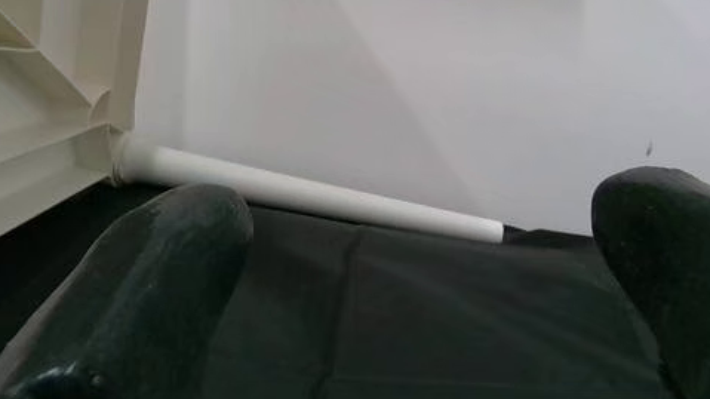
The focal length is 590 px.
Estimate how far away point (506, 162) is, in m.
0.597
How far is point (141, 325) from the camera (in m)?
0.064
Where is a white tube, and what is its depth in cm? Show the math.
Position in the image: (140, 160)
Edge pixels: (114, 156), (496, 221)
Size in the image = √((496 − 114)² + (221 − 156)²) = 387 px
Physical size ≈ 37.2 cm
Distance from the camera = focal length × physical size / size in the image = 590 × 37.2 / 387 = 56.7 cm
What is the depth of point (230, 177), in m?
0.569
